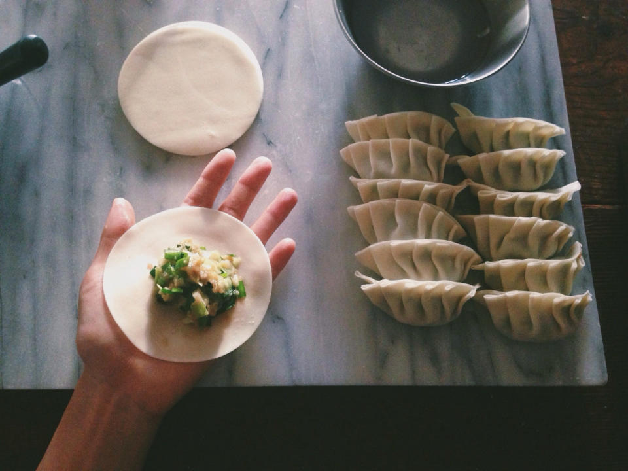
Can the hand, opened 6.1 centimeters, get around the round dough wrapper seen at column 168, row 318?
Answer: No.
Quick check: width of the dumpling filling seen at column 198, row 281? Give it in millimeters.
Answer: 54 millimeters.
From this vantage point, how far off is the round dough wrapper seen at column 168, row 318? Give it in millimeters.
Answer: 421 millimeters.
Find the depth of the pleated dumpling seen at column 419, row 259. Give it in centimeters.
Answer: 45.1 centimeters.
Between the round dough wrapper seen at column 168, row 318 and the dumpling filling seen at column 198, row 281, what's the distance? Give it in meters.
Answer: 0.036 meters.
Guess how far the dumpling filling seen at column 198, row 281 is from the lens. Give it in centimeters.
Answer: 40.1 centimeters.
